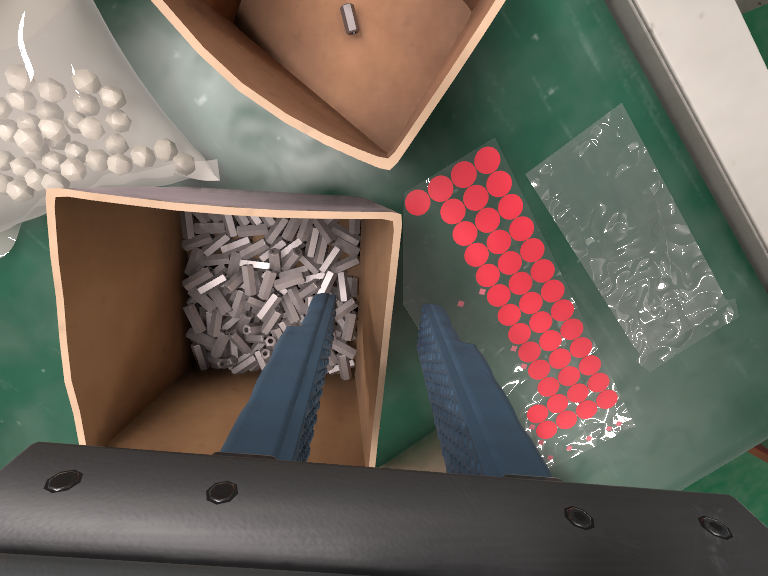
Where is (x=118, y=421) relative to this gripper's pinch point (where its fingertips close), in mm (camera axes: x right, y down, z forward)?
(-129, 50, -1)

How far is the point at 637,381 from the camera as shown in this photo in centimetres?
31.9

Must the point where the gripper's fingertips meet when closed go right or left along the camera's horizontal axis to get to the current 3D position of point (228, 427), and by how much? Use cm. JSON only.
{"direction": "left", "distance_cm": 8.0}

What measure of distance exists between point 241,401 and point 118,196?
14.3cm

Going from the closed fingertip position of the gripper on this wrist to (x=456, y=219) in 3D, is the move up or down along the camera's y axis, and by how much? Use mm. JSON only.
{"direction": "up", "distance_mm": 62}

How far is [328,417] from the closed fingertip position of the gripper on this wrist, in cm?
7.4

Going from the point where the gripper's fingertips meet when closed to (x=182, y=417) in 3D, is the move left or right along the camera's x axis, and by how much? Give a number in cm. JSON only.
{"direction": "left", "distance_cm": 10.7}

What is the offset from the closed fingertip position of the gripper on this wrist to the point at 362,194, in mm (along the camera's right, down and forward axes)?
(-11, -78, 64)

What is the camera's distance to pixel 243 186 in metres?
0.27

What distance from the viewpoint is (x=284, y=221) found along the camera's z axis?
265 millimetres

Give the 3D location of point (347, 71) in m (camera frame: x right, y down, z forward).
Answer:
(-0.022, -0.129, 0.248)

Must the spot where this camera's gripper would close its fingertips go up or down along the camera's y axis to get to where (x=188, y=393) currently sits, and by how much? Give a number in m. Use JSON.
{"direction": "down", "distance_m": 0.048}

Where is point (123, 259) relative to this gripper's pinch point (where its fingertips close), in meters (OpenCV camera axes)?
(-0.123, -0.030, -0.006)

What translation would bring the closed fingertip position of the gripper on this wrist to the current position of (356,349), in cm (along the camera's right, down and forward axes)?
(-1.6, 2.6, 8.2)

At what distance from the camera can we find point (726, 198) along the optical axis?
27.2 centimetres

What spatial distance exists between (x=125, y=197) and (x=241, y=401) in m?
0.14

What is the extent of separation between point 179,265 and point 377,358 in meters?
0.16

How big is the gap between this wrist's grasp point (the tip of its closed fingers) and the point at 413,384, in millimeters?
123

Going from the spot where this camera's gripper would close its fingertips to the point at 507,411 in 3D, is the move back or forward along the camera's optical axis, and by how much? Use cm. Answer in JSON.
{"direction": "back", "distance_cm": 8.9}

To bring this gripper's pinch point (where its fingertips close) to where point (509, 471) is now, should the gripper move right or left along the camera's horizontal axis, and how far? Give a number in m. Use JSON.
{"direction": "right", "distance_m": 0.031}
